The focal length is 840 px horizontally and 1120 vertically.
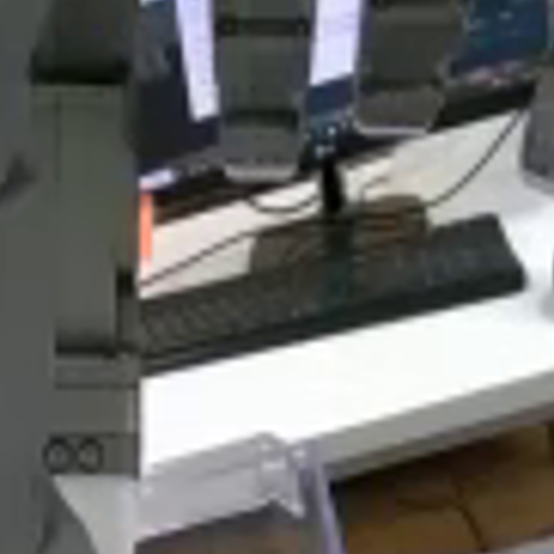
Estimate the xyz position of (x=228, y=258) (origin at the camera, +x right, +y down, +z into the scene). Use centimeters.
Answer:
(-6.0, -1.4, 101.0)

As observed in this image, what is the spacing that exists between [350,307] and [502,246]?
0.149m

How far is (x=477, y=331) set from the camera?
0.668m

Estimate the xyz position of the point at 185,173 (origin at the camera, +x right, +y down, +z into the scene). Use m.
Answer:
(-0.102, -0.084, 0.937)

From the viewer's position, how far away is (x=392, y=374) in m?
0.635

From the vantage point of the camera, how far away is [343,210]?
3.285 feet

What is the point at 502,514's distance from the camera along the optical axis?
1.826m

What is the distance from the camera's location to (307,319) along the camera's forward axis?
0.743 m

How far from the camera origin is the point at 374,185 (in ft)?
3.729

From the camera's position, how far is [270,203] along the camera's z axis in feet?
3.858

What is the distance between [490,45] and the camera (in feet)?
2.959

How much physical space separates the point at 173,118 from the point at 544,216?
1.305ft

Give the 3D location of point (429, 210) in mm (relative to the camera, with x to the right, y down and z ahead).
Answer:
(171, -54, 982)

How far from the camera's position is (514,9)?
2.948 feet
